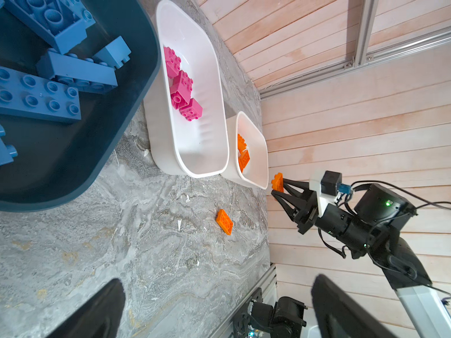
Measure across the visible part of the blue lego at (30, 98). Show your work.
Actual span ≈ 3.6 cm
Endpoints: (25, 116), (37, 76)
Span in the image = √((37 − 25)² + (116 − 76)²) = 42 px
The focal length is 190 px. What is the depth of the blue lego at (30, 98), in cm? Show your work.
Distance from the camera = focal length × actual span / span in the image = 190 × 3.6 / 42 = 16.3 cm
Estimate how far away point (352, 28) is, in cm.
61.3
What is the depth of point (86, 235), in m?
0.218
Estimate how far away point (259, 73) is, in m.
0.790
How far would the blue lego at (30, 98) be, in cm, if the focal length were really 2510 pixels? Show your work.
Distance from the camera = focal length × actual span / span in the image = 2510 × 3.6 / 42 = 215.1 cm
